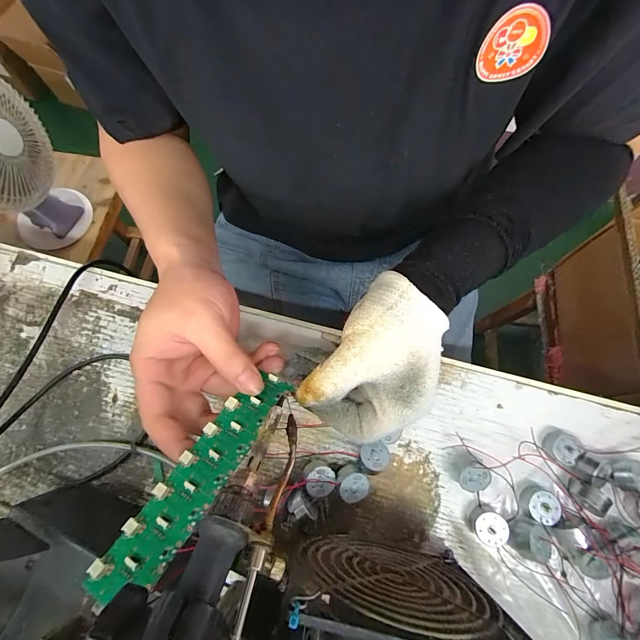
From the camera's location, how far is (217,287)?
0.744 feet

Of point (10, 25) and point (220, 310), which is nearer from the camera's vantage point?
point (220, 310)

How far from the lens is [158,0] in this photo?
20.9 centimetres

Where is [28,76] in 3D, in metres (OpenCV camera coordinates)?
(-1.014, -0.849, 1.120)

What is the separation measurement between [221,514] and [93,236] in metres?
0.746

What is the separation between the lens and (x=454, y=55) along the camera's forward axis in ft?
0.650

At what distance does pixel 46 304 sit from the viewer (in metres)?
0.310

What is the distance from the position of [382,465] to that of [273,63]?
1.004 feet

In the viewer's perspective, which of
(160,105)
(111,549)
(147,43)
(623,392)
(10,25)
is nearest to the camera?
(111,549)

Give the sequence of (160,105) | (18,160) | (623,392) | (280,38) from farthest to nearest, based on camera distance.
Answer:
(18,160) > (623,392) > (160,105) > (280,38)

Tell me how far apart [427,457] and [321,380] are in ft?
0.451

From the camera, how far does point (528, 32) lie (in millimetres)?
190

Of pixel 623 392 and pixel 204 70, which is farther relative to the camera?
pixel 623 392

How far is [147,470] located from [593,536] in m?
0.338

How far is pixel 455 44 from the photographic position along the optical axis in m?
0.193

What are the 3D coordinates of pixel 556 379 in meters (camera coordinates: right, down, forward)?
(0.441, 0.111, 0.601)

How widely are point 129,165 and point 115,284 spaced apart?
11.3 cm

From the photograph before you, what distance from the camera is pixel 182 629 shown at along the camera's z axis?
0.119 meters

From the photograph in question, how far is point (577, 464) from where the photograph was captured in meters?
0.248

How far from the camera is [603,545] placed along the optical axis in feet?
0.729

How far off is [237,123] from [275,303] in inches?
8.44

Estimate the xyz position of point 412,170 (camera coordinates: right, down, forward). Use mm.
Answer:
(79, -129, 276)

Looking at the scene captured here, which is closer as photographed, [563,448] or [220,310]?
[220,310]
